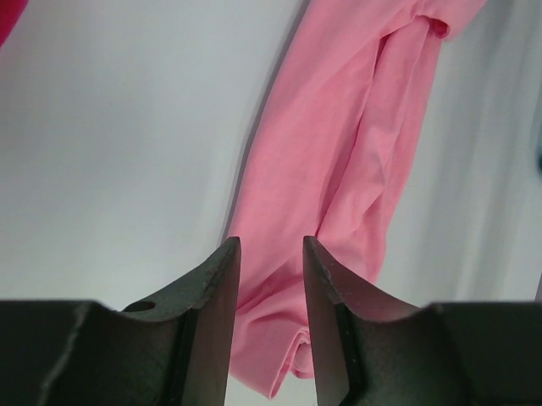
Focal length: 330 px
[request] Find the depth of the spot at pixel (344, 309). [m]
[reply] 0.071 m
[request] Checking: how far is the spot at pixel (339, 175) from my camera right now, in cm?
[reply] 30.0 cm
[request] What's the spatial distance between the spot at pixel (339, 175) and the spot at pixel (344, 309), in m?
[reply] 0.238 m
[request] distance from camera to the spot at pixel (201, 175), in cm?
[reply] 23.6 cm
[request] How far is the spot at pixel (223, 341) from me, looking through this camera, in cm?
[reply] 10.4 cm
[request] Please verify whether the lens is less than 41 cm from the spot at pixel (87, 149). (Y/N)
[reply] Y
